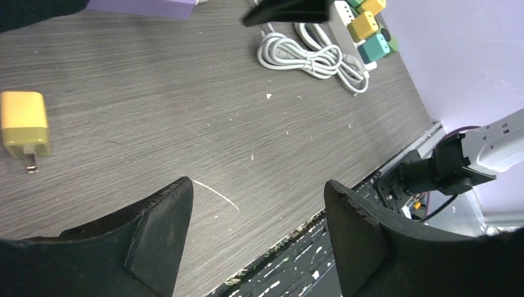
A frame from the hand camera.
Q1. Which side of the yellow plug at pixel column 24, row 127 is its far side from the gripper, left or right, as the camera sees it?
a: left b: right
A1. a

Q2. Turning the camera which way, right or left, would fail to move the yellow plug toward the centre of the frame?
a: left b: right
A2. b

